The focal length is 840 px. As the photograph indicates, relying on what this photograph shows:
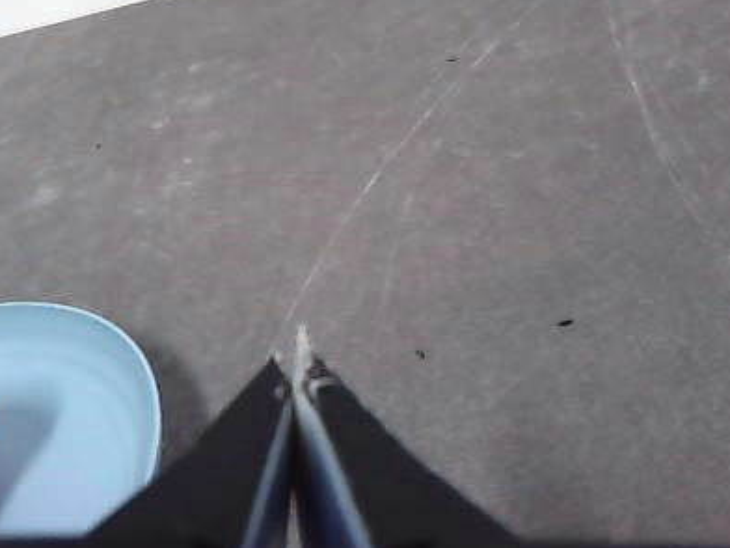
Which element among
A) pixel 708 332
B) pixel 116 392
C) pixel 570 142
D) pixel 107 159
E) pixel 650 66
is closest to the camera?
pixel 708 332

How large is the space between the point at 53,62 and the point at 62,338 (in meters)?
0.40

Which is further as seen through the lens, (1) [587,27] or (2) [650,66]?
(1) [587,27]

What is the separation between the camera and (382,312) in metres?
0.33

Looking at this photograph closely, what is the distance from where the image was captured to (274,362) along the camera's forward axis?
126 millimetres

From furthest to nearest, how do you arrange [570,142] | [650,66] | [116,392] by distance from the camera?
[650,66] → [570,142] → [116,392]

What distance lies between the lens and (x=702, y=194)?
1.149 feet

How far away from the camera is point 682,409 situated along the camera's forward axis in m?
0.27

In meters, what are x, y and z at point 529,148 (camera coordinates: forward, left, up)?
(0.406, -0.078, 0.060)

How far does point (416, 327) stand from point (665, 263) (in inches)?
3.74

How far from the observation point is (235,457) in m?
0.10

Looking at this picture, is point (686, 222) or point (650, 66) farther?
point (650, 66)

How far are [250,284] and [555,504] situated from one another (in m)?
0.16

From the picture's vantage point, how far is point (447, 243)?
0.36 meters

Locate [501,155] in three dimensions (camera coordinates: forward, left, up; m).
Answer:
(0.405, -0.065, 0.057)

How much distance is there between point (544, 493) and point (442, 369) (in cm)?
6.0

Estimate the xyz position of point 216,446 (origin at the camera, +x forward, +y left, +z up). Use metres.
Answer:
(0.097, 0.017, -0.020)

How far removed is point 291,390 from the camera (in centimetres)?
11.5

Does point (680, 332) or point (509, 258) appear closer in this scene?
point (680, 332)

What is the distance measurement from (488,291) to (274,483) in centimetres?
23.5

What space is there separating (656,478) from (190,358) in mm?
174

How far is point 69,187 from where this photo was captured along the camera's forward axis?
18.65 inches

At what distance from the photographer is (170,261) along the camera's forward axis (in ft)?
1.28
